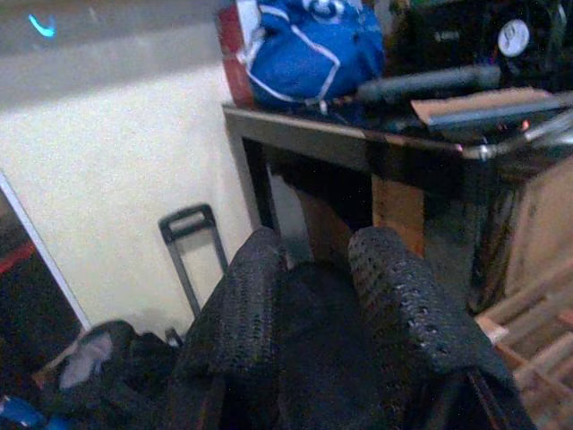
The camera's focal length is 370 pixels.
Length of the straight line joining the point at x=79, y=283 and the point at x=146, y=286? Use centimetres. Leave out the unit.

16.3

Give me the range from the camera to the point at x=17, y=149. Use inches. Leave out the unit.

31.1

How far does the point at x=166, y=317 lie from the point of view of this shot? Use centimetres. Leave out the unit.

106.2

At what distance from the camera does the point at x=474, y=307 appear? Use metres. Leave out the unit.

0.472

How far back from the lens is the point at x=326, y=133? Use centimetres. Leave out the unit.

57.7

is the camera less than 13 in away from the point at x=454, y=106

No

